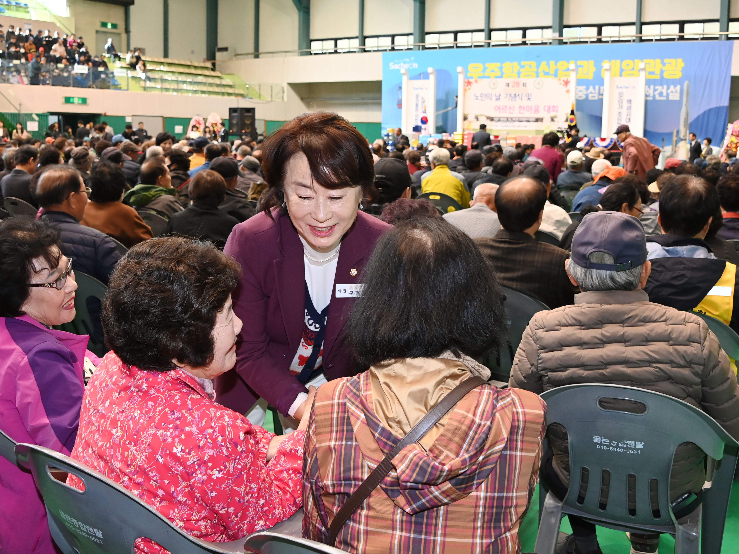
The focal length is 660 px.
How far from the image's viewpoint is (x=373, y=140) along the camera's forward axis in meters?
23.0

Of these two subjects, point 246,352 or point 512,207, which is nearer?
point 246,352

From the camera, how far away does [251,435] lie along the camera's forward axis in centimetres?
137

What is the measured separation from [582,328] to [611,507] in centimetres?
47

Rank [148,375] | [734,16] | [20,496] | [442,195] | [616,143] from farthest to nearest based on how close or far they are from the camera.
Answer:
[734,16], [616,143], [442,195], [20,496], [148,375]

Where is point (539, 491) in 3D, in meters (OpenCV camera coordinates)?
(0.64, 0.81, 2.50)

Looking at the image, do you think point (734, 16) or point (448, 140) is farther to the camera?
point (734, 16)

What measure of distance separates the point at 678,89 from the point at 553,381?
1766 cm

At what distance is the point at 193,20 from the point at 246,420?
29349mm

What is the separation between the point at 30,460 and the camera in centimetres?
126

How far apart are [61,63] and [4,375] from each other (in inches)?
838

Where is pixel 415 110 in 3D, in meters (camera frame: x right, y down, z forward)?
(1.37, -4.89, 19.57)

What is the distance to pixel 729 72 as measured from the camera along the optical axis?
16.7m

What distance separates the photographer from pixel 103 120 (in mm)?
19466

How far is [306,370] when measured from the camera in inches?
76.1

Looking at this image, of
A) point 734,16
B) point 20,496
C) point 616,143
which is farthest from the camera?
point 734,16

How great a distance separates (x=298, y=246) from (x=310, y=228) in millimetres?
123

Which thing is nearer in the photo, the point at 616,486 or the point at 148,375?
the point at 148,375

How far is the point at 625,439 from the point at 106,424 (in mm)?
1204

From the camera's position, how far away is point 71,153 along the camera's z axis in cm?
695

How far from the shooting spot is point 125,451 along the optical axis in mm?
1244

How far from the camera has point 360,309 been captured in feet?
3.91

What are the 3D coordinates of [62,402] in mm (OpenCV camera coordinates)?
(-768, 314, 1659)
